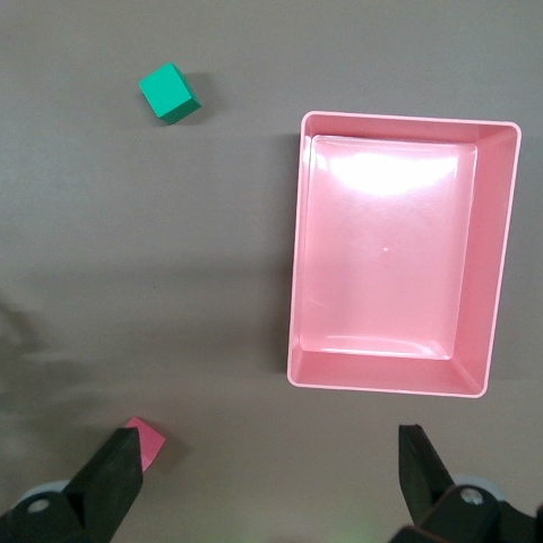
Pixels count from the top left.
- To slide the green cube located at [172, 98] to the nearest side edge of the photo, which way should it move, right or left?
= left
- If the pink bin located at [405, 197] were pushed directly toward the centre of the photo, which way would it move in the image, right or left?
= left
